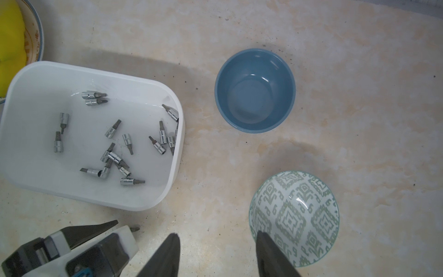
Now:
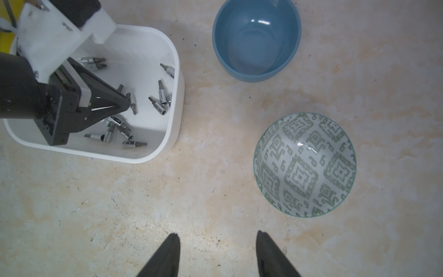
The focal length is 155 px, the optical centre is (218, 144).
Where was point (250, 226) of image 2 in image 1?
[242, 265]
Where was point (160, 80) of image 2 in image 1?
[161, 121]
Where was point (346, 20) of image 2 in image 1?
[333, 80]
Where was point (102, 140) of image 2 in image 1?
[98, 176]
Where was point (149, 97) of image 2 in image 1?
[150, 136]
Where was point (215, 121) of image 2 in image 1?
[213, 162]
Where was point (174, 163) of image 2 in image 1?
[171, 201]
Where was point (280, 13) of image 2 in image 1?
[277, 72]
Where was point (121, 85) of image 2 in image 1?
[119, 120]
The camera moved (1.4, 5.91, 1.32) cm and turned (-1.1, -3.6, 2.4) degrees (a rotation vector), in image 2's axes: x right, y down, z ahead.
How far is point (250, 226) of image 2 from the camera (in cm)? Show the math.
Same point in image 1: (242, 265)
Lens distortion: small, but non-square pixels can throw off triangulation
Depth by eye ≈ 24.3 cm
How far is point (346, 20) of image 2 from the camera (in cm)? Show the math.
Same point in image 1: (333, 80)
Lens distortion: small, but non-square pixels can throw off triangulation
Depth by eye ≈ 23.5 cm
